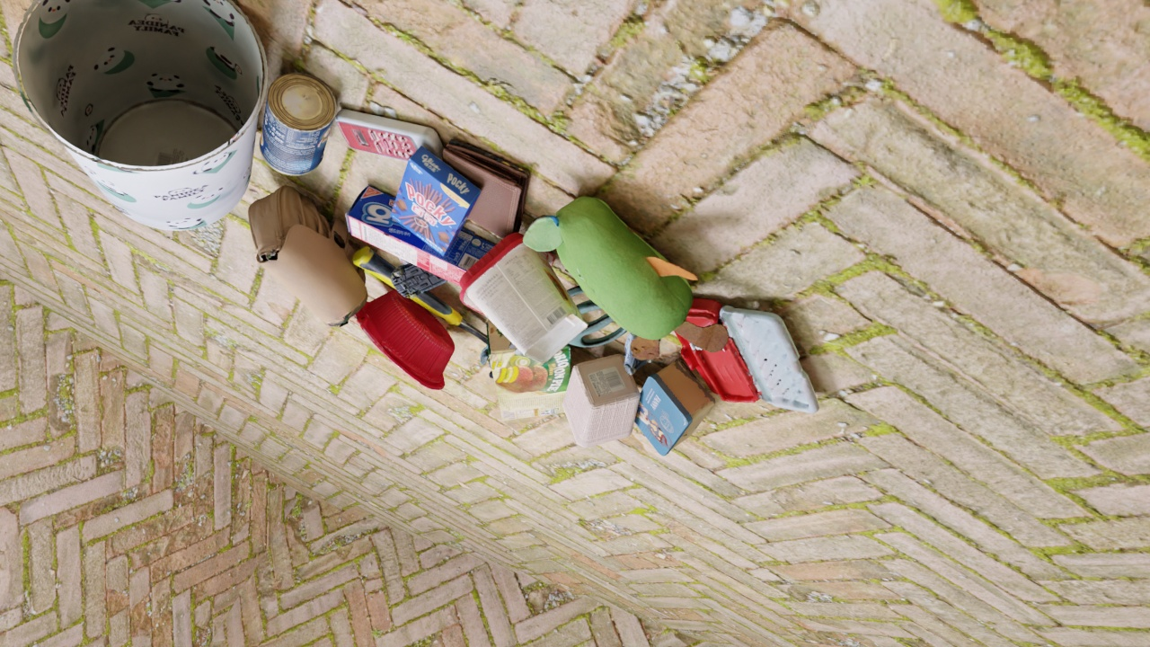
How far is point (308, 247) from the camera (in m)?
1.131
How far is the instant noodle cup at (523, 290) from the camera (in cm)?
99.3
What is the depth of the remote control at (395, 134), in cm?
95.3
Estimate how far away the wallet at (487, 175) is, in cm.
95.9
